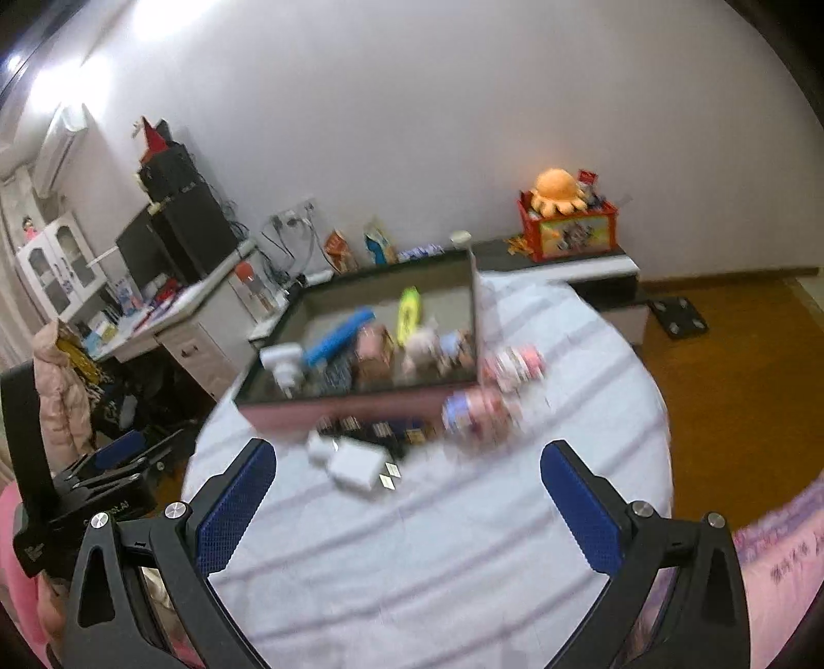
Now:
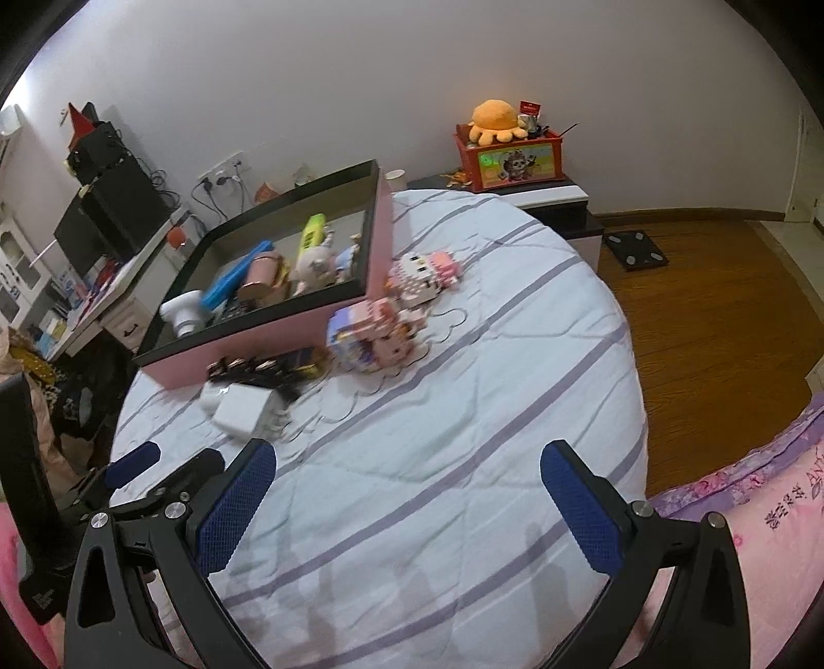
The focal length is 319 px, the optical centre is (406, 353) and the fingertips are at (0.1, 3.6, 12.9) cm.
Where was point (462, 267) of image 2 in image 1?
[545, 363]
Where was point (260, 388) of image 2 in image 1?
[374, 449]
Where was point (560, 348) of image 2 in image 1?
[616, 434]
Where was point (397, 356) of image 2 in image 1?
[495, 433]
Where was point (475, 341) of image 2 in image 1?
[552, 425]
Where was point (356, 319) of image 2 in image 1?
[472, 406]
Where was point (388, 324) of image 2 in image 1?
[495, 410]
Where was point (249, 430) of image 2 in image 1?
[362, 482]
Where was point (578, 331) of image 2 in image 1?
[631, 422]
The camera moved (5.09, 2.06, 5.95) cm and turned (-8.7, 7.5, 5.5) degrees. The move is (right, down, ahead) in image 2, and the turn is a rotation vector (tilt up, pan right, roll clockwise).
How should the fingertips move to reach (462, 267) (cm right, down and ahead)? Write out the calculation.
Same point in image 1: (545, 363)
Lens distortion: too large to triangulate
Estimated depth ~ 25.0 cm
Right of the camera ~ 4.6 cm
Down from the camera ~ -7.0 cm
From the fingertips = (right, down, depth) - fingertips = (4.6, -7.0, 25.0) - (0.1, 3.6, 12.9) = (4.5, -10.6, 12.1) cm
Would the fingertips close on that exact spot? no
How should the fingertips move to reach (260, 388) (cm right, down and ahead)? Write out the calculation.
Same point in image 1: (374, 449)
Lens distortion: too large to triangulate
Estimated depth ~ 21.9 cm
Right of the camera ~ -10.9 cm
Down from the camera ~ 2.7 cm
From the fingertips = (right, down, depth) - fingertips = (-10.9, 2.7, 21.9) - (0.1, 3.6, 12.9) = (-11.0, -0.9, 9.0) cm
Would the fingertips close on that exact spot? no
